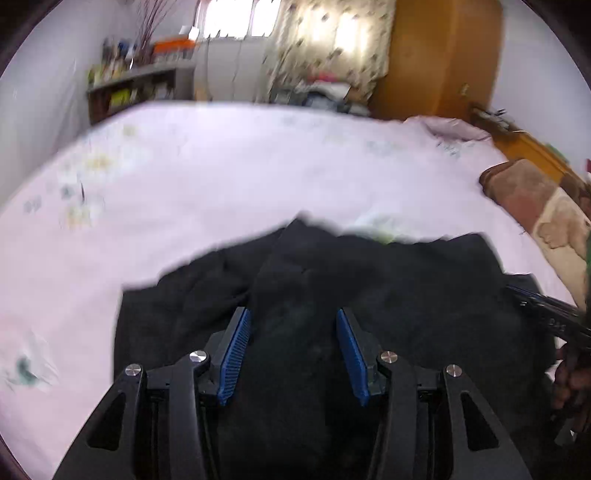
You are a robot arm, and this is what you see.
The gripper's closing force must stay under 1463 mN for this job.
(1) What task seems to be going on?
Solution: A black piece of cloth or clothing on a bed is being handled, perhaps to fold it.
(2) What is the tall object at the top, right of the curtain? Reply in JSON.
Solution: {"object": "brown wooden cabinet"}
(3) Roughly how far is point [449, 416] from the pale floral bed sheet near [258, 166] in the actual scene? Reply in plain English.
Solution: That's roughly 15.1 inches.
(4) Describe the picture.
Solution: A black gripper with blue pads is in front of a bunched black cloth on a bed with a pale pink floral sheet, with a curtained window, a shelf and a wooden cabinet behind.
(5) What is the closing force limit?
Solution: The closing force must stay under 1463 mN.
(6) I want to know how far point [427, 190] is from the cluttered shelf near [136, 88]. Reply in plain English.
Solution: It's about 64.3 inches.
